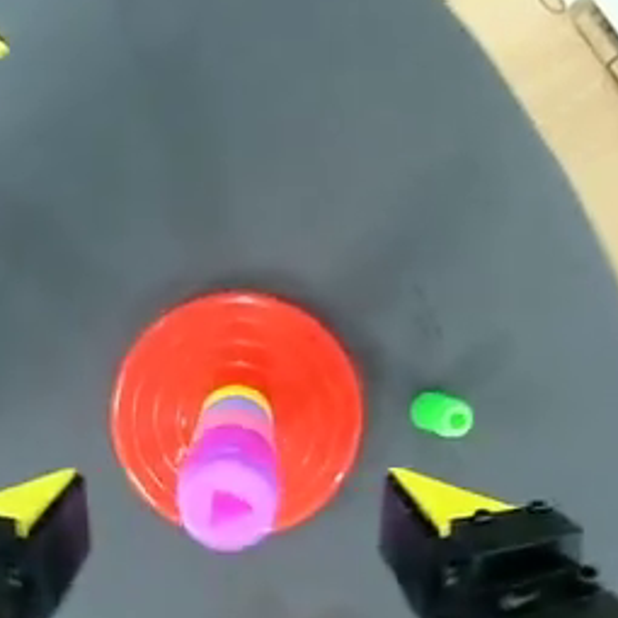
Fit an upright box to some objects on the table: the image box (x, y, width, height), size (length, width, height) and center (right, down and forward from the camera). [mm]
1. green plastic cylinder: [410, 390, 63, 49]; [31, 27, 51]; [89, 71, 344] mm

